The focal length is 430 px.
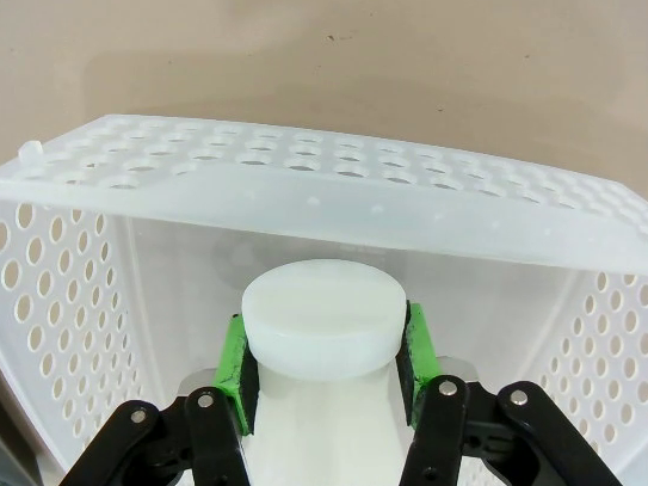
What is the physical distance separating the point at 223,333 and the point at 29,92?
0.430ft

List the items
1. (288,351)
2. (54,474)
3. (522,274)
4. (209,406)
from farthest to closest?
1. (54,474)
2. (522,274)
3. (288,351)
4. (209,406)

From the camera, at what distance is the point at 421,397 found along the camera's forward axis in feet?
0.359

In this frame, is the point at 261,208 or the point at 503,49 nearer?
the point at 261,208

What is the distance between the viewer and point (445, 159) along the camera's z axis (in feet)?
0.403

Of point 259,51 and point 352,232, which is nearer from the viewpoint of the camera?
point 352,232

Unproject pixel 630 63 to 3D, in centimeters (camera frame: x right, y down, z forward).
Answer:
(10.7, -6.2, 11.6)

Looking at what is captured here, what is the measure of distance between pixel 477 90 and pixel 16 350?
16.3 cm

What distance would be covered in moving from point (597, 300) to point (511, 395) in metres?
0.082

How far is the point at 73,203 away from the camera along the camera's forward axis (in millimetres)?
68

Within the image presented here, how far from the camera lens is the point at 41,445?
281 mm

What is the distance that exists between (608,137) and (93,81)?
18.4cm

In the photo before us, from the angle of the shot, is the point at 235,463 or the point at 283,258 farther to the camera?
the point at 283,258

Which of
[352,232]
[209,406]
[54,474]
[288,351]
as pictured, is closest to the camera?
[352,232]

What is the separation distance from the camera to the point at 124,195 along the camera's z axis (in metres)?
0.068

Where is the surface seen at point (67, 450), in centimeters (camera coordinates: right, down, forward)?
(-9.7, 7.9, 13.1)

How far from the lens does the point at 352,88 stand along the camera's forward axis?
130 mm

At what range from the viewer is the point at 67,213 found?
121 mm

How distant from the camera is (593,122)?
5.06 inches

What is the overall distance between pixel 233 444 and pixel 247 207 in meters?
0.055

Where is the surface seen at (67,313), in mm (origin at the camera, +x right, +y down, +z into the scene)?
(-87, 24, 129)

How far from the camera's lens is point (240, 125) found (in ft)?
0.425

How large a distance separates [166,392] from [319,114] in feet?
0.552
